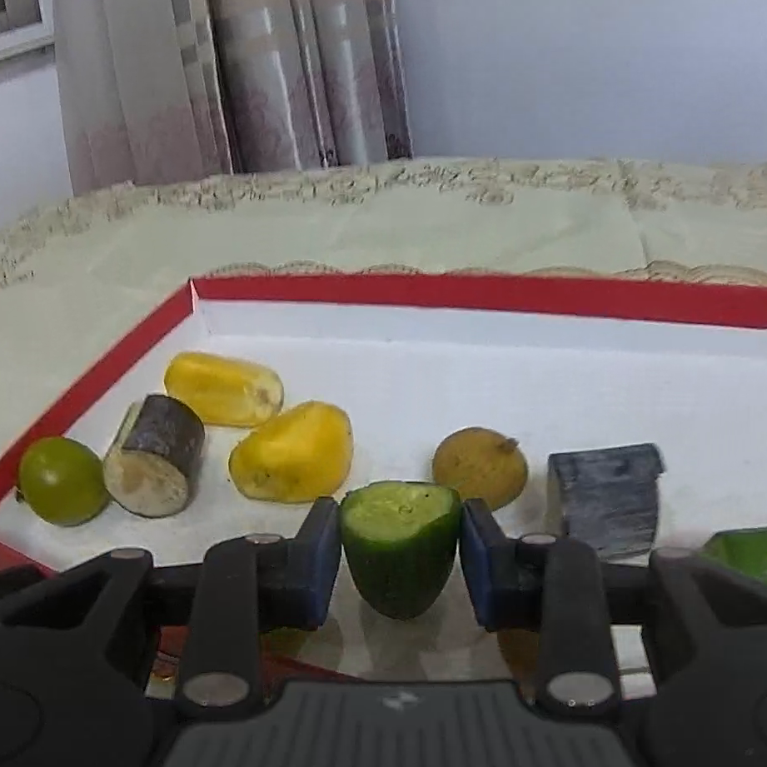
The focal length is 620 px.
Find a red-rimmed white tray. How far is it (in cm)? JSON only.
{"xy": [761, 435], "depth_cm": 21.0}
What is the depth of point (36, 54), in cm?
79.1
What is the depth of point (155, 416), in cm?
21.5
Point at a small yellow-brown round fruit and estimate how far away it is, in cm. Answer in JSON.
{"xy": [480, 462], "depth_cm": 19.3}
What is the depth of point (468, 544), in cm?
11.7
